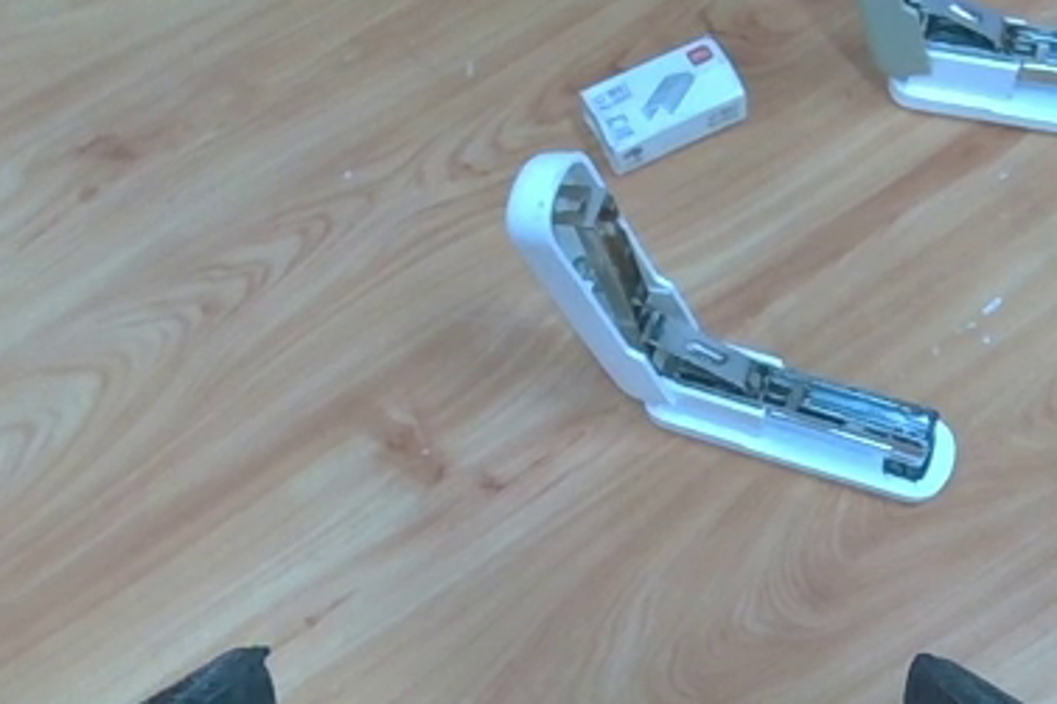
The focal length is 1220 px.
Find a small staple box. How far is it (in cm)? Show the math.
Location: (660, 105)
Endpoints: (595, 135), (735, 72)
Span in pixels = sqrt((735 - 595)^2 + (135 - 72)^2) = 154 px
Real span: about 5.6 cm
Distance from the camera = focal length * real span / span in pixels = 1220 * 5.6 / 154 = 44.4 cm
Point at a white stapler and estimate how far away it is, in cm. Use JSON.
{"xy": [719, 391], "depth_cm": 39.4}
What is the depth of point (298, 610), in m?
0.41
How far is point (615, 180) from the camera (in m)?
0.45
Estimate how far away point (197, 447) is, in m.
0.43
